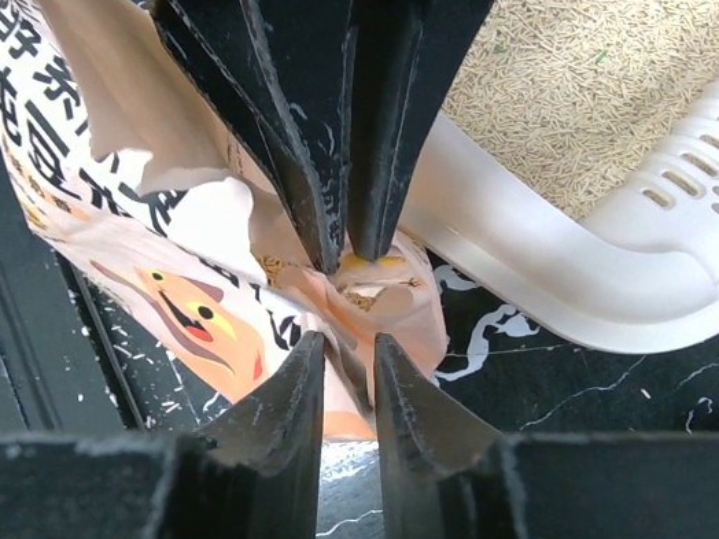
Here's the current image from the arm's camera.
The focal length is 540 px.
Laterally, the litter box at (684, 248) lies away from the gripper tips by 14 cm to the right.
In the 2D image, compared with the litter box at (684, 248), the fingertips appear lower.
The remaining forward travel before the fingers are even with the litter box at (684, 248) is 7 cm.
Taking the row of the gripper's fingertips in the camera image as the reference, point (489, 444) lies below it.
